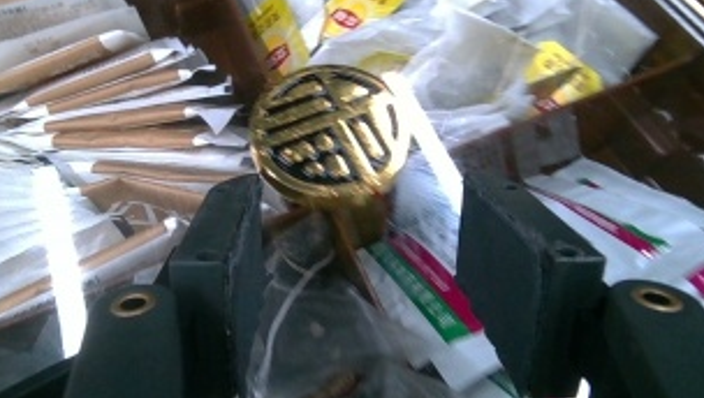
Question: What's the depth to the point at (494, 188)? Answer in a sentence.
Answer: The point at (494, 188) lies at roughly 9.0 cm from the camera.

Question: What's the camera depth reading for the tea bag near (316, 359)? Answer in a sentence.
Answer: The depth of the tea bag near (316, 359) is 11.1 cm.

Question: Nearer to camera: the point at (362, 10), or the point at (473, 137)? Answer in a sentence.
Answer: Looking at the point at (362, 10) and the point at (473, 137), what sits nearer the lens is the point at (473, 137).

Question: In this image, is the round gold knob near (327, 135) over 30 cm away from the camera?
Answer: no

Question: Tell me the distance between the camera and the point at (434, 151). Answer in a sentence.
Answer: The image puts the point at (434, 151) at a depth of 14.1 cm.

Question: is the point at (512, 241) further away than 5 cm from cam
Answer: yes

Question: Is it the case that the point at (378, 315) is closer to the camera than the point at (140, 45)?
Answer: yes

